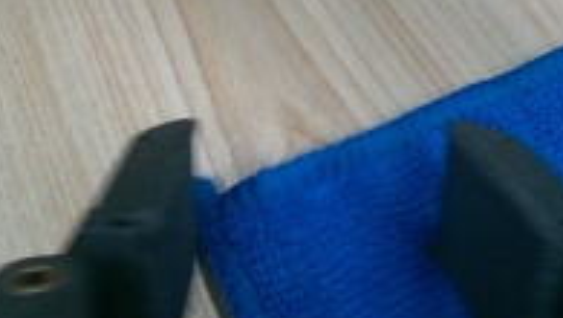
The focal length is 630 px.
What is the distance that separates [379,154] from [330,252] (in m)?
0.029

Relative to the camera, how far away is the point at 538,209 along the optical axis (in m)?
0.072

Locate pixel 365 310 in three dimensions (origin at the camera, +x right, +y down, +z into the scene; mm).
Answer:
(13, 24, 99)

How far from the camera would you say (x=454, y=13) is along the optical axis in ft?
0.436

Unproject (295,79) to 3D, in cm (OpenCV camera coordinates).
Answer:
(0.3, -1.6, 12.6)

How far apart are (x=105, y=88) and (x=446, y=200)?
70mm

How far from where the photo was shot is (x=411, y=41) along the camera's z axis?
0.426 feet

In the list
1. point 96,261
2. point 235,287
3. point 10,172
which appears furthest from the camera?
point 10,172

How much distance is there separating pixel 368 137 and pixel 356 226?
0.090ft

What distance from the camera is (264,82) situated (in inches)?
4.93

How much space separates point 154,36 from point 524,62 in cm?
7.6

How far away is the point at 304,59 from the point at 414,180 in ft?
0.120

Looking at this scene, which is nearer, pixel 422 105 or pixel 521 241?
pixel 521 241

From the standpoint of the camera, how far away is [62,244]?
111 millimetres

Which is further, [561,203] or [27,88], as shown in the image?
[27,88]

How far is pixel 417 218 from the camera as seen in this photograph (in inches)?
3.88

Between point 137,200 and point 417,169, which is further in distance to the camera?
point 417,169

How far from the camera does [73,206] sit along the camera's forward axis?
11.4cm

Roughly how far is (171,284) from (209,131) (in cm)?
4.8

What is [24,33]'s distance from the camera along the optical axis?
128 millimetres

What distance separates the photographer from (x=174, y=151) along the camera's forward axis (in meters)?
0.087

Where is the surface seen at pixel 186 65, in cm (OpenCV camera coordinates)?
(-1.9, -1.9, 12.6)

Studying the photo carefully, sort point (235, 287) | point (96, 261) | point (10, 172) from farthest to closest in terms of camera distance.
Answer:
point (10, 172) → point (235, 287) → point (96, 261)
